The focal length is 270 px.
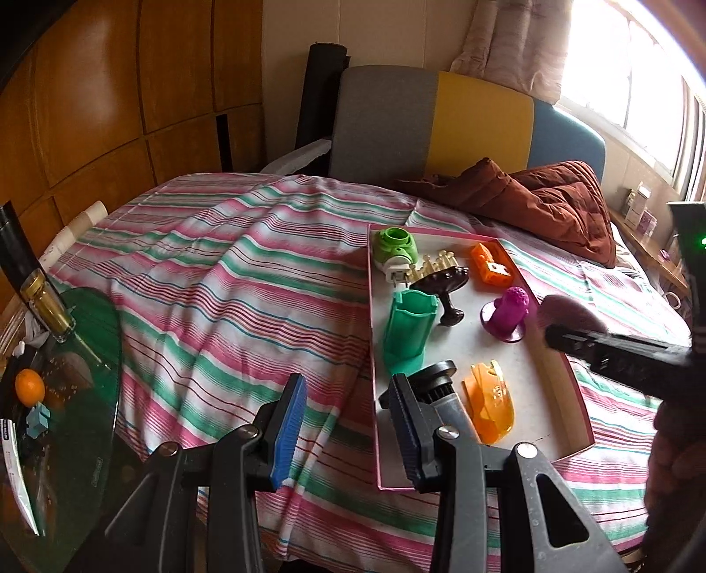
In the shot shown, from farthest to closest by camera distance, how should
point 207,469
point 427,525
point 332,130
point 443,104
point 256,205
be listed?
point 332,130
point 443,104
point 256,205
point 427,525
point 207,469

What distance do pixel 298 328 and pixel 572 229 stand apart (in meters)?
0.531

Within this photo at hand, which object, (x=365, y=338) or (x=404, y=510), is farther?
(x=365, y=338)

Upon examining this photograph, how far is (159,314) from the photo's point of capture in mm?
259

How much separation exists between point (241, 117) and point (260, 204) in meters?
0.970

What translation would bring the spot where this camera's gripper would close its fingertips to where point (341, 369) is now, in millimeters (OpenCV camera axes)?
(-5, 15, 88)

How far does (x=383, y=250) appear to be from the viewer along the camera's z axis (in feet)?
0.940

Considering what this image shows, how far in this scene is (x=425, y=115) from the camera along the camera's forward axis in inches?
30.06

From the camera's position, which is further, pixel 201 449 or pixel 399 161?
pixel 399 161

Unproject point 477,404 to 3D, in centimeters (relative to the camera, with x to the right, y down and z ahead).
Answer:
(9.7, 7.2, 17.7)

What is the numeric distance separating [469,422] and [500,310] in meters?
0.143

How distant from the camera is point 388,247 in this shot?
0.286 meters

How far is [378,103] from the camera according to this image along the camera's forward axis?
31.23 inches

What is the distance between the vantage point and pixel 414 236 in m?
0.336

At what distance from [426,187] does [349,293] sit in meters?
0.311

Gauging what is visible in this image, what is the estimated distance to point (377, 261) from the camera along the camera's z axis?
29.2cm

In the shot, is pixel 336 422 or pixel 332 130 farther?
pixel 332 130

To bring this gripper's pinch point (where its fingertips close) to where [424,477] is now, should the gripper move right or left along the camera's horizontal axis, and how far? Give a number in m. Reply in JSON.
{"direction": "right", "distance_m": 0.022}

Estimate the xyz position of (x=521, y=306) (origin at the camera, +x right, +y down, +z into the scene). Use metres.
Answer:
(0.172, -0.002, 0.228)

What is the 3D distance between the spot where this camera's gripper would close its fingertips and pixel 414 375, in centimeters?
4.7

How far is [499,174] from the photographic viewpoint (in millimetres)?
373

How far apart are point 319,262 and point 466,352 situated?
0.197 meters

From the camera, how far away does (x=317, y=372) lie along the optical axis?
21.4 cm

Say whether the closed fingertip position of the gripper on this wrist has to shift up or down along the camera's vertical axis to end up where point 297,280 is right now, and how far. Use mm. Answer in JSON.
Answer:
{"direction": "up", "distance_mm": 65}

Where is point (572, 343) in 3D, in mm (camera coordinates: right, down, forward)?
(149, 23, 133)

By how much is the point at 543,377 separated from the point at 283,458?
9.88 inches

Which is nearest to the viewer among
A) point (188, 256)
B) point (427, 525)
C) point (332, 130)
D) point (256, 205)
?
point (427, 525)
